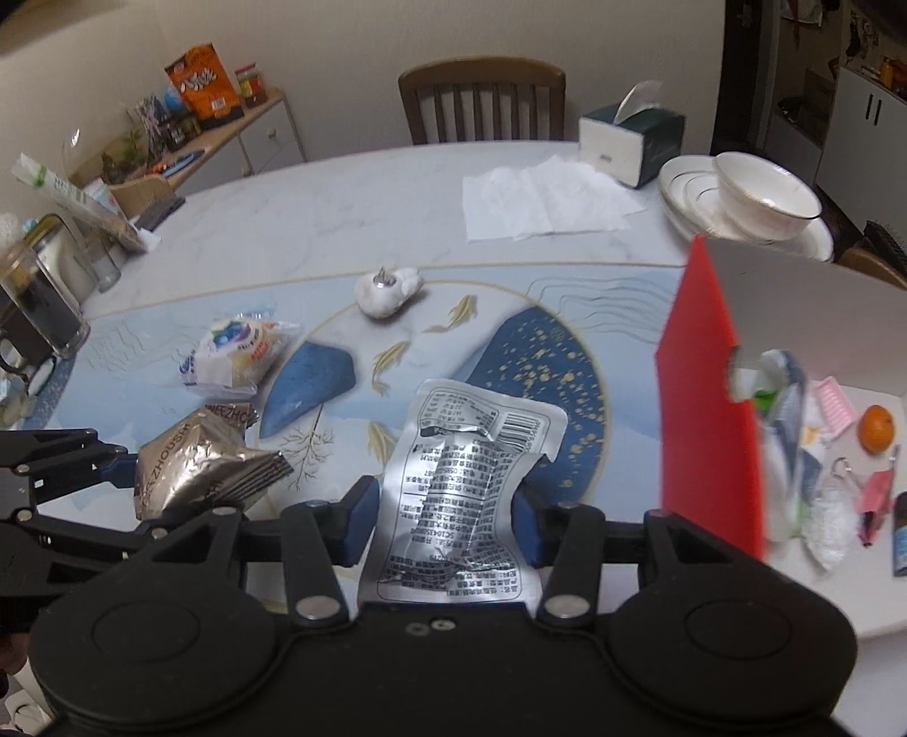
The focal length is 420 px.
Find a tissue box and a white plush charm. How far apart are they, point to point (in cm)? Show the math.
Tissue box: pixel (631, 149), depth ≈ 38.8 cm
White plush charm: pixel (382, 292), depth ≈ 32.8 cm
Offset in the image plane ≈ 32.3 cm
Depth offset = 38.8 − 32.8 = 6.0 cm
Total distance = √(offset in the image plane² + depth offset²) = √(32.3² + 6.0²) = 32.9 cm
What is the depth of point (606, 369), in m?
0.285
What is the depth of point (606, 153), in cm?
41.8
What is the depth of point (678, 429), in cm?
21.5
